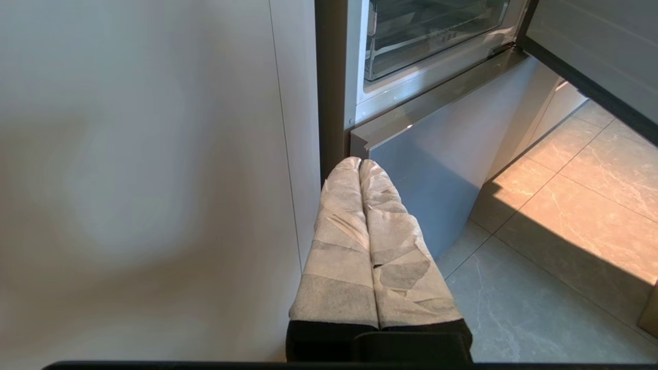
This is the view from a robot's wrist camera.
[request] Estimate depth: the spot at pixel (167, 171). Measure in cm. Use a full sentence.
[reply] The distance between the lens and the spot at pixel (167, 171) is 40.5 centimeters.
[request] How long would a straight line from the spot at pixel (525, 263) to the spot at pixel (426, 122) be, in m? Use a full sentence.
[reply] The direct distance between the spot at pixel (525, 263) and the spot at pixel (426, 122) works out to 0.986 meters.
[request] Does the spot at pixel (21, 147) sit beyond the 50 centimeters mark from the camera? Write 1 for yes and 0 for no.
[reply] 0
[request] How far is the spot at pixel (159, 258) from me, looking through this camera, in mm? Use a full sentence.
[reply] In this image, the depth of the spot at pixel (159, 258) is roughly 470 millimeters.
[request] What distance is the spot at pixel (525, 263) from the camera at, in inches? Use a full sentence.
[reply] The spot at pixel (525, 263) has a depth from the camera of 50.8 inches.
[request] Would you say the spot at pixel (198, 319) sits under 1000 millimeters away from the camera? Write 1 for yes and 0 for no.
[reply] 1
